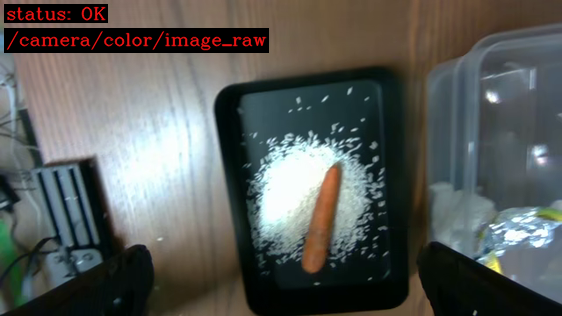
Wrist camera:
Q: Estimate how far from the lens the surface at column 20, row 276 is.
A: 326 mm.
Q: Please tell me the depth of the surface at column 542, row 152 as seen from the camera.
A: 323 mm.
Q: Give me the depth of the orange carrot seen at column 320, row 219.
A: 328 mm.
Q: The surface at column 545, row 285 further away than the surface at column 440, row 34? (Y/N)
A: Y.
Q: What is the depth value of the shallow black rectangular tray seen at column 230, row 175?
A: 327 mm.
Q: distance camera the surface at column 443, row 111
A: 289 mm.
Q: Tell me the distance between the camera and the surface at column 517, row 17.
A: 298 mm.
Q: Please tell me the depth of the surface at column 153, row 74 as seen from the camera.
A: 325 mm.
